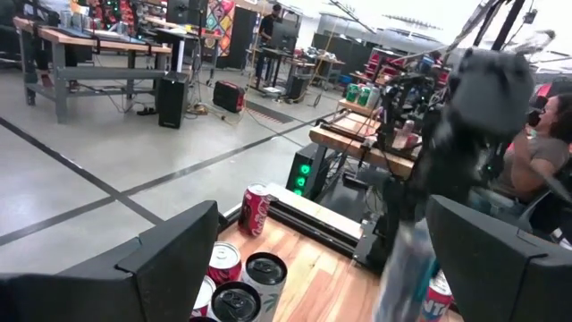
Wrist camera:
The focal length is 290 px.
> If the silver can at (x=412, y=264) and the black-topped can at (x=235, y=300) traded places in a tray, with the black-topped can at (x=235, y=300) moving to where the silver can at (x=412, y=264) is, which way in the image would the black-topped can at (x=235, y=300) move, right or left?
right
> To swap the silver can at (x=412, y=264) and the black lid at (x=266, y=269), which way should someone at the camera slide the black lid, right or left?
right
